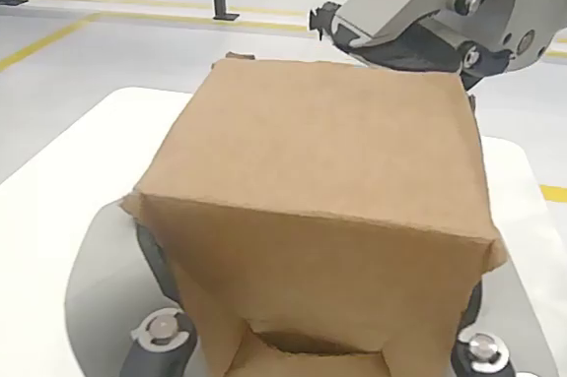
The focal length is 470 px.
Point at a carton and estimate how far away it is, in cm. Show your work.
Location: (324, 150)
Endpoints: (150, 230), (492, 269)
Size in pixels = √((492 - 150)² + (269 - 230)²) = 344 px
Real size ≈ 7.8 cm
Distance = focal length · real size / size in pixels = 470 · 7.8 / 344 = 10.7 cm
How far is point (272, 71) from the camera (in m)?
0.140
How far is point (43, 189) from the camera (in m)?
0.489
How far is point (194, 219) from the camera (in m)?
0.105
